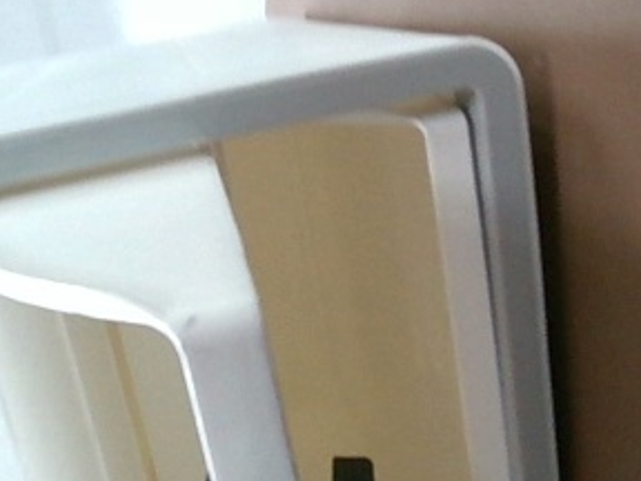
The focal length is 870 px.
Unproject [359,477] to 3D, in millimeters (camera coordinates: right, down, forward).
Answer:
(7, 42, 154)

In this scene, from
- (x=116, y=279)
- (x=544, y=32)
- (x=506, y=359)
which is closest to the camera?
(x=116, y=279)

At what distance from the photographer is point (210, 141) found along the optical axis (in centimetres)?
21.0

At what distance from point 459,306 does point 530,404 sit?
0.036 m

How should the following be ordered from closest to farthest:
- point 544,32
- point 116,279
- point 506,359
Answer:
1. point 116,279
2. point 544,32
3. point 506,359

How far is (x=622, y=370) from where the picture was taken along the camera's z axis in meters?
0.217

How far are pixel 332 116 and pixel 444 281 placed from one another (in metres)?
0.063

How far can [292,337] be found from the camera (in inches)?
12.35

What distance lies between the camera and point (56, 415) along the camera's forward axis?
0.236 metres

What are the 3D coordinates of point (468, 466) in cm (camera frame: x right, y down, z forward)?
(4.7, 7.1, 27.5)

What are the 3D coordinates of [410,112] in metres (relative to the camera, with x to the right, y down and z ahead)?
(0.024, -0.034, 0.227)

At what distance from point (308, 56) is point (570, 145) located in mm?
77

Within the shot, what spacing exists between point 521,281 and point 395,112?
0.059m

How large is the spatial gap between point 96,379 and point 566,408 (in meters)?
0.138

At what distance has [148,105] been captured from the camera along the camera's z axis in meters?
0.206

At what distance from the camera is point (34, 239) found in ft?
0.568

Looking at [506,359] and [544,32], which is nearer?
[544,32]

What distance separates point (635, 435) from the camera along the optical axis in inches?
8.55

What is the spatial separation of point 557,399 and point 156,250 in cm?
15.3

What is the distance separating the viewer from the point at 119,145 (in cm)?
20.6

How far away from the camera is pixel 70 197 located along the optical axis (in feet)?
0.642

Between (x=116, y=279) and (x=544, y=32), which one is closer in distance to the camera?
(x=116, y=279)
